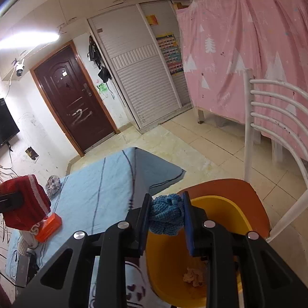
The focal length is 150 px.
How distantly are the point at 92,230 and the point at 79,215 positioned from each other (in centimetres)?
6.2

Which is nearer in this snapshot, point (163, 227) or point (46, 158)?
point (163, 227)

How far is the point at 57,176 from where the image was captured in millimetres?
387

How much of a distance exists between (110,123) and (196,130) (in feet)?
5.277

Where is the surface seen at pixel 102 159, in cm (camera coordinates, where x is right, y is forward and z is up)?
(-14.3, 38.6, -1.5)

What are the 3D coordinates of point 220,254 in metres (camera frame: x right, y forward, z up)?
(0.030, 0.050, -0.046)

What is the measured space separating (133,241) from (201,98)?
164.3 centimetres

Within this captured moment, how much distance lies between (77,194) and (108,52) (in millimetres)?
1925

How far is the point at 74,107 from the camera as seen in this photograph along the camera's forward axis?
7.242 ft

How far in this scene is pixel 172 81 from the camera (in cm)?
201.2

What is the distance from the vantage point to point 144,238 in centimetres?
7.5

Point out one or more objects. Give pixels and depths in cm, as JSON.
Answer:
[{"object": "orange chair seat", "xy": [236, 190], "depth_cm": 50.3}, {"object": "blue knitted wad", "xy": [166, 217], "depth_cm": 9.3}, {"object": "yellow bin", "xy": [224, 206], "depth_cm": 27.4}]

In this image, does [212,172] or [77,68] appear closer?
[212,172]

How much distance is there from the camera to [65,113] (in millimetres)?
2178

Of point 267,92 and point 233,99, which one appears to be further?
point 233,99

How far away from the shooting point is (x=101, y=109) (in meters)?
2.422

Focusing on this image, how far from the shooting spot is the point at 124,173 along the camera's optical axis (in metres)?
0.294

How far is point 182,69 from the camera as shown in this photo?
6.568 ft
